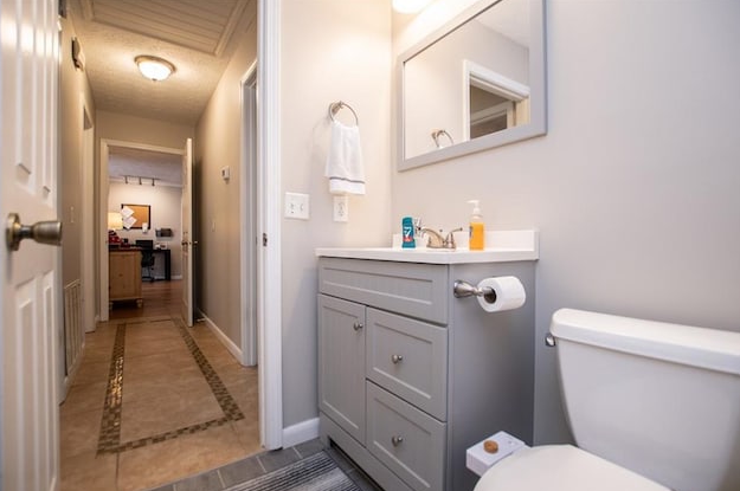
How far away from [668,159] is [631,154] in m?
0.09

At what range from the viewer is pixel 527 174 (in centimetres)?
127

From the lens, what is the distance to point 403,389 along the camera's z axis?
3.58 feet

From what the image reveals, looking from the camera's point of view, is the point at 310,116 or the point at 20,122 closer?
the point at 20,122

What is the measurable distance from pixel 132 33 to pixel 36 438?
2.80 metres

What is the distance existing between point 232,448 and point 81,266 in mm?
2483

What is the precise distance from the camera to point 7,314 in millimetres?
606

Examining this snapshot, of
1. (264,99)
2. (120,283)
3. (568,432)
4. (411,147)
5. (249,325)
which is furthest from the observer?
(120,283)

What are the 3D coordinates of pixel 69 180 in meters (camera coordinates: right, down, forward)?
(-2.05, -0.44, 2.36)

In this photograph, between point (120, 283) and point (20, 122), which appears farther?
point (120, 283)

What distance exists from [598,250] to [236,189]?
2432 millimetres

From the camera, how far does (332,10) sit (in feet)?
5.52

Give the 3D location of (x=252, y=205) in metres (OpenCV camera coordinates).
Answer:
(-0.84, -0.29, 2.49)

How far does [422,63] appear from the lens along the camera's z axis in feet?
5.67

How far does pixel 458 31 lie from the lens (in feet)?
5.04

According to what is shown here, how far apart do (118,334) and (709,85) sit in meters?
4.25

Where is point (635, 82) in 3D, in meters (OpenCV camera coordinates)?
(0.77, -0.48, 1.01)

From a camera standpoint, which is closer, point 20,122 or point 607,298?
point 20,122

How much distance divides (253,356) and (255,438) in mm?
980

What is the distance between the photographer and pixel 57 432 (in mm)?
1033

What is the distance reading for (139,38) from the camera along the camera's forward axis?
2.58 meters

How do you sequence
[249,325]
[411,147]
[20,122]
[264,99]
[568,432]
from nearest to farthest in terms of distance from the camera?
[20,122]
[568,432]
[264,99]
[411,147]
[249,325]

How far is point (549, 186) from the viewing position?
3.96 ft
